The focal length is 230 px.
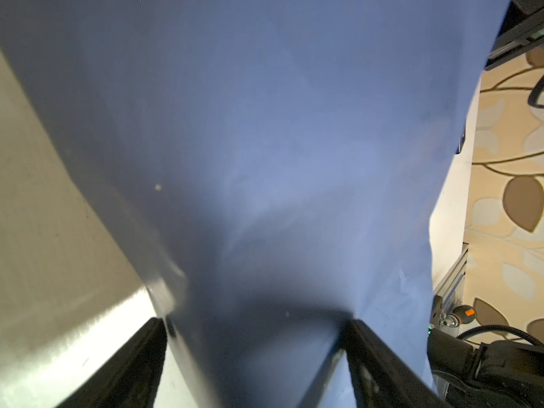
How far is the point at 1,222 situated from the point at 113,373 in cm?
6.5

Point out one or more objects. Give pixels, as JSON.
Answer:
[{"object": "paper", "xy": [266, 159]}]

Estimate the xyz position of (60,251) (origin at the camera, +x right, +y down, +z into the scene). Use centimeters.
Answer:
(-8.5, 1.8, 8.5)

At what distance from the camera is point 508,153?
514mm

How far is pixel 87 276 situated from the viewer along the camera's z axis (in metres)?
0.092

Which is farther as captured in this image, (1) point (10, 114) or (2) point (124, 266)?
(2) point (124, 266)

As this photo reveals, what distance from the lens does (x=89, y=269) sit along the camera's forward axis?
0.092 m

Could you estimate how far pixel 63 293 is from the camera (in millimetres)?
87

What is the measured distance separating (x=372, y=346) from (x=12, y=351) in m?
0.132

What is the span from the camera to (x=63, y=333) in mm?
89

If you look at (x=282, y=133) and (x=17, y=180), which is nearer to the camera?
(x=282, y=133)

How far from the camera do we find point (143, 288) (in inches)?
4.24

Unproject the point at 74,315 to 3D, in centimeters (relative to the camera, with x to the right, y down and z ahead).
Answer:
(-8.4, 4.4, 9.1)

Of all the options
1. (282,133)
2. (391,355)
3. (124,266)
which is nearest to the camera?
(282,133)

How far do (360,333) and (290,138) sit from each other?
0.227 ft

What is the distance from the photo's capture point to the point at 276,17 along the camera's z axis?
0.048 m

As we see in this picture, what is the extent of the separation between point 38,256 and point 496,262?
0.796 meters

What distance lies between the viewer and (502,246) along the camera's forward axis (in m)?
0.559
